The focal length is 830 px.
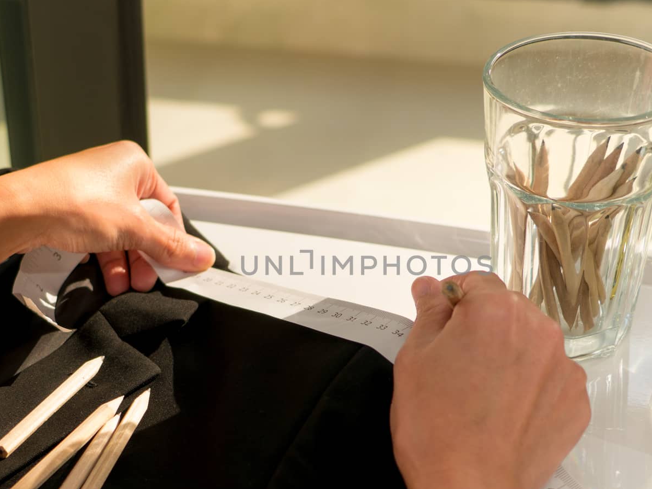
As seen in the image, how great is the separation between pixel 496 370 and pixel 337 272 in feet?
0.87

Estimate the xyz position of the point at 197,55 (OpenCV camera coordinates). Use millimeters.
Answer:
(-349, -516, 2297)

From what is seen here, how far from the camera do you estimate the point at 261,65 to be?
2217mm

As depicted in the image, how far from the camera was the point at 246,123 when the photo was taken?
2.00 metres

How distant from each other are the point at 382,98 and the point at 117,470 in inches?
66.1

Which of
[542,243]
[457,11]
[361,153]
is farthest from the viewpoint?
[457,11]

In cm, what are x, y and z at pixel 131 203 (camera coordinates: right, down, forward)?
(-15, -3, 63)

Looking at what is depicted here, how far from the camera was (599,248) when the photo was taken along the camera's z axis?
0.51m

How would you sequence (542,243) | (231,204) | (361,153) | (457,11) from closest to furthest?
(542,243) → (231,204) → (361,153) → (457,11)

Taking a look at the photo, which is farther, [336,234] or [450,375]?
[336,234]

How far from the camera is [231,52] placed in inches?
90.8

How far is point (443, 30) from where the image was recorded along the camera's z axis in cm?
222

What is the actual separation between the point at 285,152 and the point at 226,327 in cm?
136

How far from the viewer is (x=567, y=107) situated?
1.80ft

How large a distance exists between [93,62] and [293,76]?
109 centimetres

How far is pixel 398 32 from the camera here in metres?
2.23

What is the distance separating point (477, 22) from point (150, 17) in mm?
925

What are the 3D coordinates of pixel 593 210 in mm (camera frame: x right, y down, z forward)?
(161, -21, 493)

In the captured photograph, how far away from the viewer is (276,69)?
7.20 ft

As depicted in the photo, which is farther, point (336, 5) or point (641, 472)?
point (336, 5)

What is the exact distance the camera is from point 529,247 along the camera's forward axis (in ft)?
1.72

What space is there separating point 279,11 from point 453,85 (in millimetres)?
547
